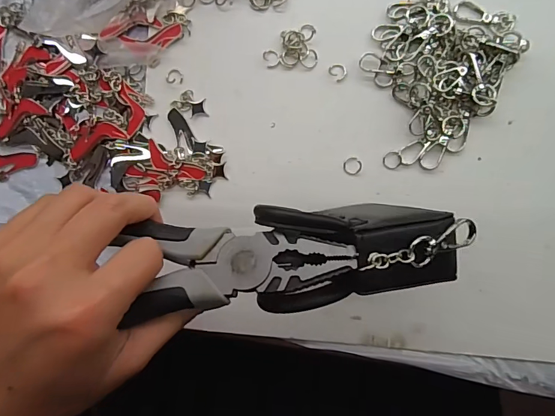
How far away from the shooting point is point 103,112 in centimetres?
29.1

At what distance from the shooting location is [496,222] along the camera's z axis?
0.286 m

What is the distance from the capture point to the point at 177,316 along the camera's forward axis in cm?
19.8

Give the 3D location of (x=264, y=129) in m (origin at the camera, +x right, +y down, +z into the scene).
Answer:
(-0.010, -0.057, 0.291)

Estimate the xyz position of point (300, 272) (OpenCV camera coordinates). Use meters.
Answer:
(0.010, 0.029, 0.186)

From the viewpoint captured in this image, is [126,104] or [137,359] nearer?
[137,359]

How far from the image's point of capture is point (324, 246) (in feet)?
0.618

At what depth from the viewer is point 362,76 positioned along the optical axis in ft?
0.932

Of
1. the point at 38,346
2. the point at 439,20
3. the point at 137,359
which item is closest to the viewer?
the point at 38,346

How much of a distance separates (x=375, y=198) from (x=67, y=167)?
0.750ft

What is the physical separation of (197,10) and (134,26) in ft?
0.159

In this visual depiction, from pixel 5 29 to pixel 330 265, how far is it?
1.002 feet

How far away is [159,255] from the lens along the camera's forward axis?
187 mm

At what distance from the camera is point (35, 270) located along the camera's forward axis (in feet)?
0.500

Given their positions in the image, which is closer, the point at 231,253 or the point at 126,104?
the point at 231,253

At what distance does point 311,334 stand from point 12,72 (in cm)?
29.6

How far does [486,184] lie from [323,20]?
0.162 m

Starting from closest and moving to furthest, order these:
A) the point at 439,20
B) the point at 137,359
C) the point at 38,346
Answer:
the point at 38,346, the point at 137,359, the point at 439,20

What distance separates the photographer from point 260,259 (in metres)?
0.189

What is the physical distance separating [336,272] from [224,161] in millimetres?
139

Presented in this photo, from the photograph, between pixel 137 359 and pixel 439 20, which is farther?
pixel 439 20

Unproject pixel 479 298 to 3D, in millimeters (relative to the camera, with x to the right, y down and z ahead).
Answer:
(138, 62, 286)

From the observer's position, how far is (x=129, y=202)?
0.615 feet
